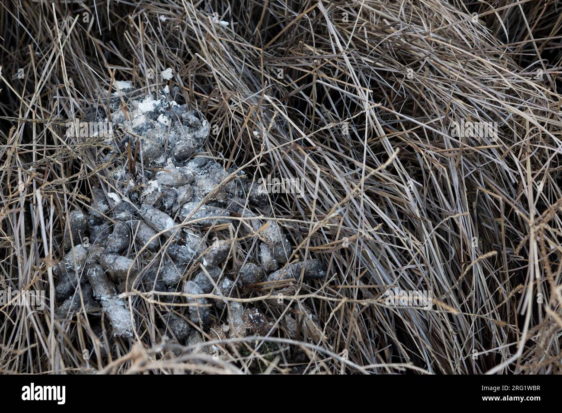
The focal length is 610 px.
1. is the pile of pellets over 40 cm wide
no
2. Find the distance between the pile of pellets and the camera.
approximately 49.5 cm
